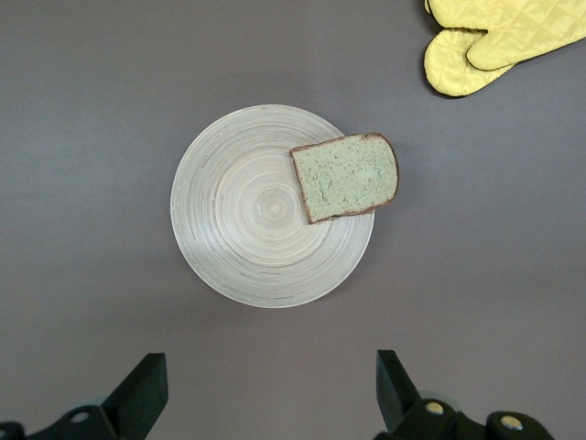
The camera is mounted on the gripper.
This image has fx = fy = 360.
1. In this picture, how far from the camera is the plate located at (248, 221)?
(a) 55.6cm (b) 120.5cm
a
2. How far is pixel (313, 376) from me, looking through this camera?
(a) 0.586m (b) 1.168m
a
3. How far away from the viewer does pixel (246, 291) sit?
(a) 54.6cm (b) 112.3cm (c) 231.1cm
a
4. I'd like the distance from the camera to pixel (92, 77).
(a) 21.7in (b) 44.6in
a
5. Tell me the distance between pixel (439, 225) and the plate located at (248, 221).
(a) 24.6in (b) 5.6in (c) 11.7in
c
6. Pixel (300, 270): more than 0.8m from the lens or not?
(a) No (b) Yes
a
